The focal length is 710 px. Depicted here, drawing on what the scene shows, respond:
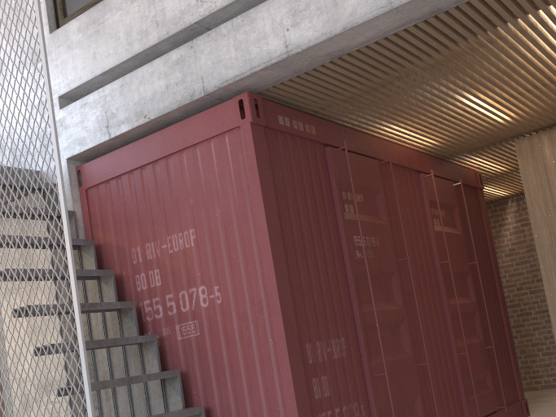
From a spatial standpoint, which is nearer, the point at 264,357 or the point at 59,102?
the point at 264,357

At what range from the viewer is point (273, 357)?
16.2 ft

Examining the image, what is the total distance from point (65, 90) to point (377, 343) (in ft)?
11.2

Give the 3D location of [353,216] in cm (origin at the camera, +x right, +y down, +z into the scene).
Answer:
(64, 7, 611)

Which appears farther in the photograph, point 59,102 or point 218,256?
point 59,102

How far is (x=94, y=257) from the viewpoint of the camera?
19.3 feet

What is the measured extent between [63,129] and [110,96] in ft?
2.03

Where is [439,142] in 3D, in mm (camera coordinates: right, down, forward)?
(1724, -689, 7710)

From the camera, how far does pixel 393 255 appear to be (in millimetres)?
6522

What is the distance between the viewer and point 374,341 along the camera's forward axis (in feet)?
19.3

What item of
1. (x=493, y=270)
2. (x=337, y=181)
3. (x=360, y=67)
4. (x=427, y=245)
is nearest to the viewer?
(x=360, y=67)

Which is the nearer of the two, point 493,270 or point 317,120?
point 317,120

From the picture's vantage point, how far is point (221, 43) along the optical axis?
17.2ft

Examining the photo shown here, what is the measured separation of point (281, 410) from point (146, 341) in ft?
3.93

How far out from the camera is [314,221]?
5.61m

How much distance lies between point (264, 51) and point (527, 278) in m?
8.06

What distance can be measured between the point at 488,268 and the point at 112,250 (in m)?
4.81

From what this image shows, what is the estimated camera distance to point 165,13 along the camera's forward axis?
5.59 meters

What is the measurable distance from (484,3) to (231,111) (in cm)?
185

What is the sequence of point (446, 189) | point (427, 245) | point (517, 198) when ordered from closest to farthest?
point (427, 245), point (446, 189), point (517, 198)

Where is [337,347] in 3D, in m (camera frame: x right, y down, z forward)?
(0.46, 1.07, 5.42)

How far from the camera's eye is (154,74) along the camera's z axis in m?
5.62

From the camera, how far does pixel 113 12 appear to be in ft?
19.5
